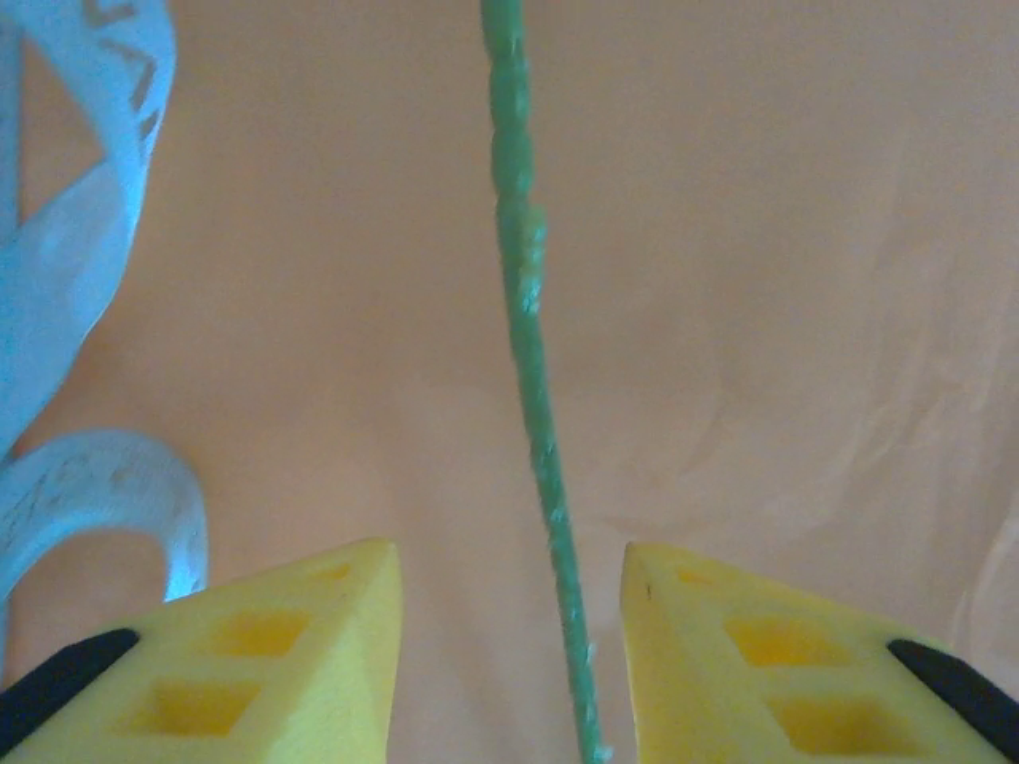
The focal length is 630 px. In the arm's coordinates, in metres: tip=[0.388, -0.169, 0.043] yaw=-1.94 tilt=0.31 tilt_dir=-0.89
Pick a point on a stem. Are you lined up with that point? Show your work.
Stem: pixel (534, 366)
Going straight down, the gripper lands at: (491, 493)
Error right in the image ≈ 0.008 m
Error up in the image ≈ 0.026 m
Image right, in the arm's axes = (cos(yaw), sin(yaw)) = (cos(-1.94), sin(-1.94)) = (-0.361, -0.933)
Image up, in the arm's axes = (-sin(yaw), cos(yaw)) = (0.933, -0.361)
Move = error right * image right + error up * image up = 0.008 * (-0.361, -0.933) + 0.026 * (0.933, -0.361) = (0.021, -0.017) m
Goal = tip + move = (0.388, -0.169) + (0.021, -0.017) = (0.409, -0.186) m
Distance to move = sqrt(0.021^2 + (-0.017)^2) = 0.027 m
Lined up (within 0.02 m)? 0.027 >= 0.02, so no
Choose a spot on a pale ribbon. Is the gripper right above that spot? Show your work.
Pale ribbon: pixel (80, 271)
Going straight down, the gripper lands at: (491, 493)
Error right in the image ≈ -0.070 m
Error up in the image ≈ 0.044 m
Image right, in the arm's axes = (cos(yaw), sin(yaw)) = (cos(-1.94), sin(-1.94)) = (-0.361, -0.933)
Image up, in the arm's axes = (-sin(yaw), cos(yaw)) = (0.933, -0.361)
Move = error right * image right + error up * image up = -0.070 * (-0.361, -0.933) + 0.044 * (0.933, -0.361) = (0.066, 0.049) m
Goal = tip + move = (0.388, -0.169) + (0.066, 0.049) = (0.454, -0.120) m
Distance to move = sqrt(0.066^2 + 0.049^2) = 0.082 m
Lined up (within 0.02 m)? 0.082 >= 0.02, so no
